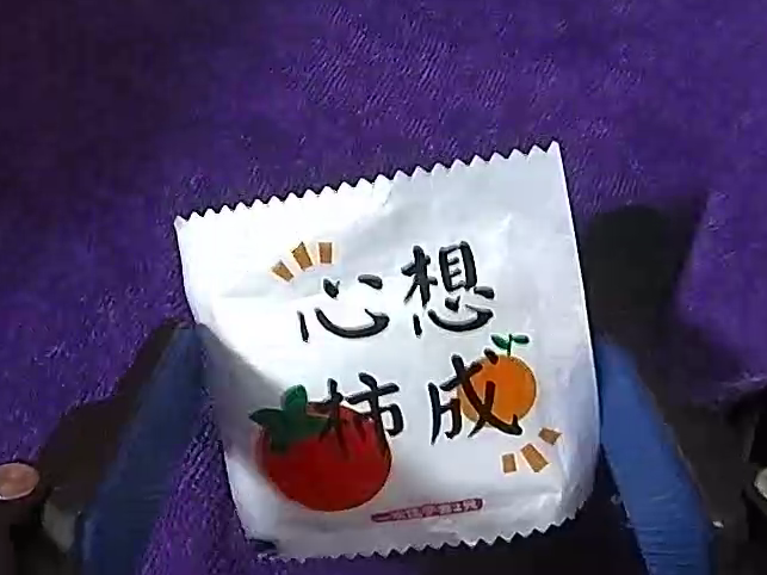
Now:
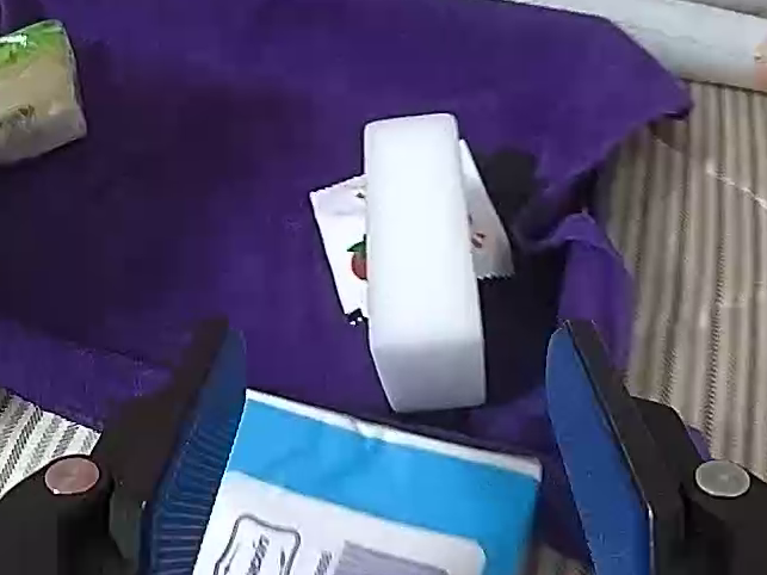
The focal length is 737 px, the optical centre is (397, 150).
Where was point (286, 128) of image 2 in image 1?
[228, 98]
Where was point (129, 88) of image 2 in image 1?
out of view
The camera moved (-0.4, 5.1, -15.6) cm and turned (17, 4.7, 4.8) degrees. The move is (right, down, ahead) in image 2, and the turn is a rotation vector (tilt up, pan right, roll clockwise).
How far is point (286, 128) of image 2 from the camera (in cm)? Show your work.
Match in image 1: (228, 98)
Lens distortion: small
Corrected for the turn = (228, 98) rotated by (-17, -4.7, -4.8) degrees = (163, 339)
Disparity in y = 339 − 128 = 211 px
Pixels from centre = 339 − 150 = 189 px
Depth = (focal length × move down − pixels from centre × move ahead) ÷ disparity = (737 × 5.1 − 189 × (-15.6)) ÷ 211 = (3758.7 − (-2948.4)) ÷ 211 = 6707.1 ÷ 211 = 31.8 cm
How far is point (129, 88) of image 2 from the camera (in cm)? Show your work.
Match in image 1: out of view, so can't triangulate
Depth ≈ 34.1 cm
